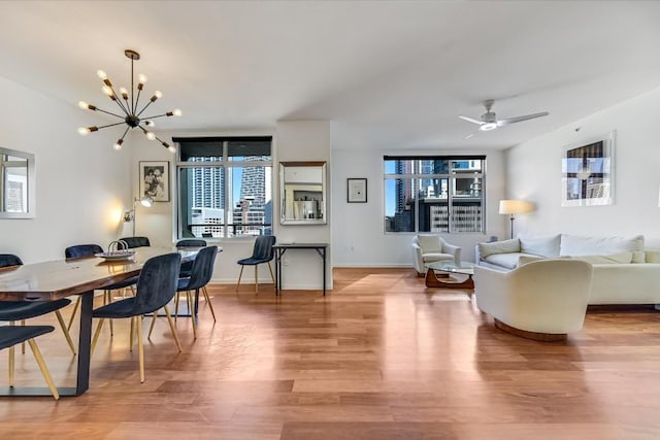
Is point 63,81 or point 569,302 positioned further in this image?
point 63,81

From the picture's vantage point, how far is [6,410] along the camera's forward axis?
1796 mm

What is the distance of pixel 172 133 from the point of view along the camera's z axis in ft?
17.3

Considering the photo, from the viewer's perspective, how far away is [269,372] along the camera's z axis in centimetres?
221

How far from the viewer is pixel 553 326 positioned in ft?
8.75

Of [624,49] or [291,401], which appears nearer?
[291,401]

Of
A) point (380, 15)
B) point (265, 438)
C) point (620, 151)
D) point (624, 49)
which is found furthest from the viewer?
point (620, 151)

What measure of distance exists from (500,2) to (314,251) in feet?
12.0

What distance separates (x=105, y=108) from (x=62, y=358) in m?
3.33

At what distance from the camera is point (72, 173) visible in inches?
164

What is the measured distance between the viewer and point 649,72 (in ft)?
10.6

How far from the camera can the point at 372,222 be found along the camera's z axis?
6.86m

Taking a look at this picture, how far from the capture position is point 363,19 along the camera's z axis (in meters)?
2.32

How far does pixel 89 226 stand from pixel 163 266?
3.13m

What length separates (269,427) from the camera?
1651 mm

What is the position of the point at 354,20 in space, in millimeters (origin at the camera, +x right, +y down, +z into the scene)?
(187, -1546, 2332)

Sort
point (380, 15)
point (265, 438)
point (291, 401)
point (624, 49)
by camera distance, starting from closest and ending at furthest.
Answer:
1. point (265, 438)
2. point (291, 401)
3. point (380, 15)
4. point (624, 49)

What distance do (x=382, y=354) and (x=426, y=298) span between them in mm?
1909

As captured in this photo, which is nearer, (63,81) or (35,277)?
(35,277)

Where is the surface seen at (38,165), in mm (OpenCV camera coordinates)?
(-3556, -667, 3684)

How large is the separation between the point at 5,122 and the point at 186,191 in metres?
2.45

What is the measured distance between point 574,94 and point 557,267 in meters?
2.58

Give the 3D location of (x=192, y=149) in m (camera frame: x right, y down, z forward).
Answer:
(-2.49, -1.27, 5.46)
